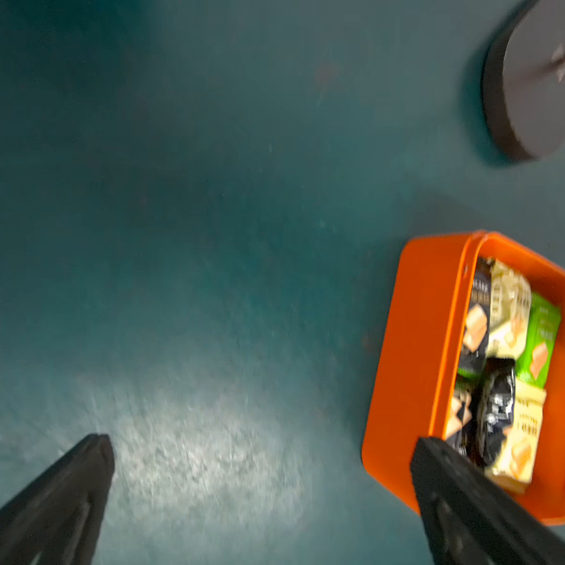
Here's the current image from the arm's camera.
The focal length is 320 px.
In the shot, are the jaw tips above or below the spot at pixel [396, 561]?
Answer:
above
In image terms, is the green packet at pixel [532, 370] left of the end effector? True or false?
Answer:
false
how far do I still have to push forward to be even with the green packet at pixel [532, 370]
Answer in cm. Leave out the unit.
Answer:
15.3
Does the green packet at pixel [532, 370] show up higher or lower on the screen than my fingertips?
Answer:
higher
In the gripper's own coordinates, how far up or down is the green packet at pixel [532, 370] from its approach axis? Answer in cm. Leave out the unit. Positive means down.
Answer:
10.7
